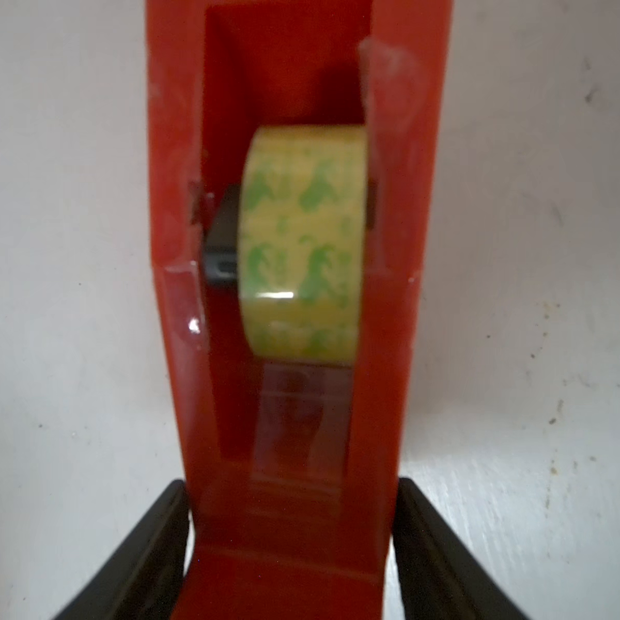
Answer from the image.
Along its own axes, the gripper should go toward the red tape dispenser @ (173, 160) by 21 millimeters to the left and 80 millimeters up.
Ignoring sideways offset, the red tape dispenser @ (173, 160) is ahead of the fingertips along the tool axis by 9 millimeters.
